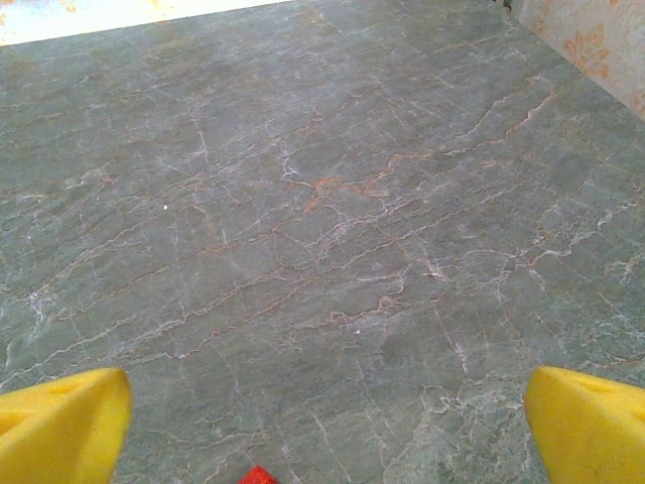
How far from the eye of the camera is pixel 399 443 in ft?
0.463

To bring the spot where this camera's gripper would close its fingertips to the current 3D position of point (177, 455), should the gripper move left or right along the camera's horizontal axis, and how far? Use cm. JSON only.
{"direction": "left", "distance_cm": 5.5}

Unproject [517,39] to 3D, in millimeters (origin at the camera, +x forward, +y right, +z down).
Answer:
(315, 154, -160)

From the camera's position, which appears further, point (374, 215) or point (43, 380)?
point (374, 215)

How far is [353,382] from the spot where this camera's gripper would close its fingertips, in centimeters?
6.6

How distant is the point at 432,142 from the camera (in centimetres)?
24.1

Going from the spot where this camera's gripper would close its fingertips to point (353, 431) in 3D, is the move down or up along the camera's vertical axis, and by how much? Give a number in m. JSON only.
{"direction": "down", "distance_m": 0.036}

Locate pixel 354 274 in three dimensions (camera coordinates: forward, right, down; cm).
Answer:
(18.6, 1.3, 1.7)

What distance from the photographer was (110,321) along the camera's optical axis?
17.8 centimetres

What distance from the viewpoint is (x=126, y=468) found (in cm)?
14.0

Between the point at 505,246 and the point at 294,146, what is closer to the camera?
the point at 505,246

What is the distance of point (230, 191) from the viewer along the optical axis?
225 millimetres

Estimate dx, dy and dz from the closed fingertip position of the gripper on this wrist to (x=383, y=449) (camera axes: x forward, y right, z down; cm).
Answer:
(4.7, 2.0, 4.0)

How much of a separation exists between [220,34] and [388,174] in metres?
0.229

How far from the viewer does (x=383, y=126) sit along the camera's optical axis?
10.00 inches

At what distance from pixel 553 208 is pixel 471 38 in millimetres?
187

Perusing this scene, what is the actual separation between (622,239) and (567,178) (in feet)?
0.145

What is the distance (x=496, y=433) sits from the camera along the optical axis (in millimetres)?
141

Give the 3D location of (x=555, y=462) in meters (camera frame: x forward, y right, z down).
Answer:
(0.083, 0.049, 0.048)

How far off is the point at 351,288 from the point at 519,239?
88 mm

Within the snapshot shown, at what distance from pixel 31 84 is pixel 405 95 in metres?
0.294

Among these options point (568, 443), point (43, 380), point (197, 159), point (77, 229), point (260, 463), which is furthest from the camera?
point (197, 159)

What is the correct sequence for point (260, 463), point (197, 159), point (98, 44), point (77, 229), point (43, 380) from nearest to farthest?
point (260, 463) → point (43, 380) → point (77, 229) → point (197, 159) → point (98, 44)

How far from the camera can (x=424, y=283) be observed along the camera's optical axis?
0.181 meters

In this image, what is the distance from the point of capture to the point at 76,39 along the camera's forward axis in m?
0.357

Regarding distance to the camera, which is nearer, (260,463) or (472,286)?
(260,463)
